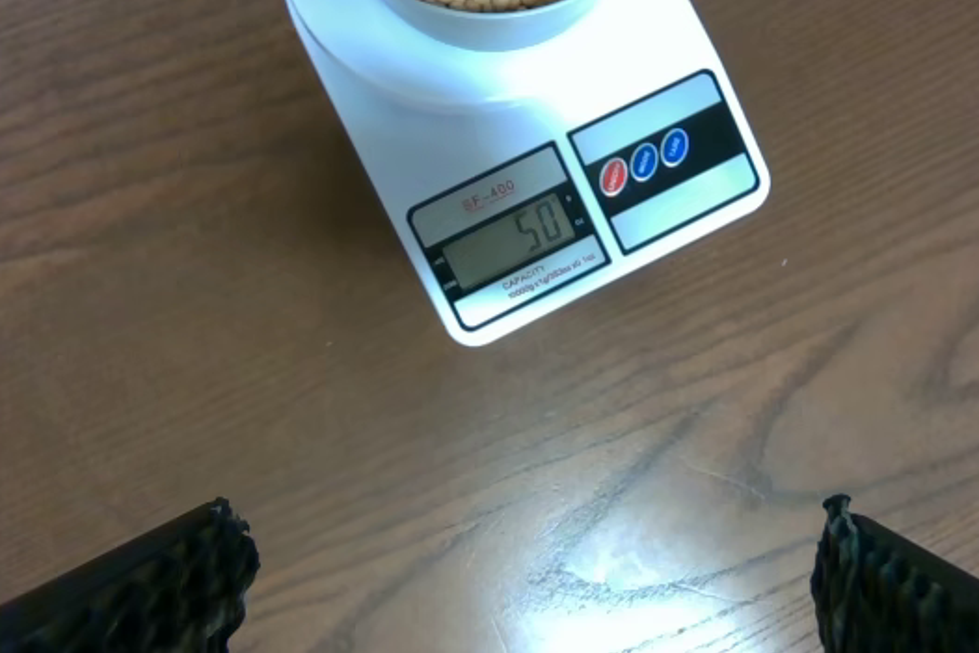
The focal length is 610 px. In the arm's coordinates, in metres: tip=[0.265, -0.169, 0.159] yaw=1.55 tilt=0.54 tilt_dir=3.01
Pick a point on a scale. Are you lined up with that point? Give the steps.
Scale: pixel (561, 155)
Spot straight below the gripper: (511, 443)
Error right in the picture: about 0.019 m
Error up in the picture: about 0.118 m
Picture right, in the arm's axes = (cos(yaw), sin(yaw)) = (cos(1.55), sin(1.55)) = (0.021, 1.000)
Picture up, in the arm's axes = (-sin(yaw), cos(yaw)) = (-1.000, 0.021)
Move = error right * picture right + error up * picture up = 0.019 * (0.021, 1.000) + 0.118 * (-1.000, 0.021) = (-0.118, 0.021) m
Target = tip + move = (0.265, -0.169) + (-0.118, 0.021) = (0.147, -0.148) m
Length of the move = sqrt((-0.118)^2 + 0.021^2) = 0.120 m
Lined up (within 0.02 m)? 0.120 >= 0.02, so no
